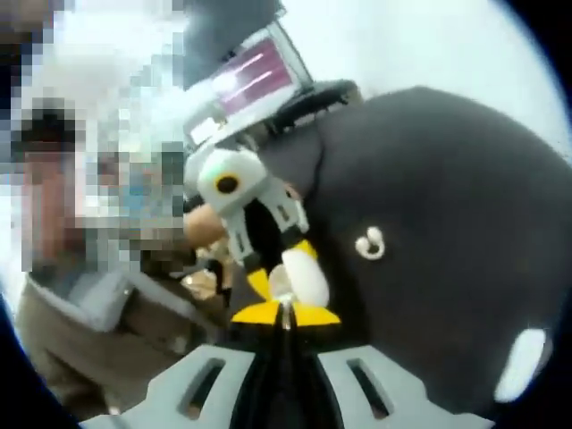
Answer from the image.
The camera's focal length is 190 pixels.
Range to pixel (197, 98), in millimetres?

1956

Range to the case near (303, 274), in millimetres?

125

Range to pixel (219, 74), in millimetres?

614

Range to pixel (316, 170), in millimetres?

323

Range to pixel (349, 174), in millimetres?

271

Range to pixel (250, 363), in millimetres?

47

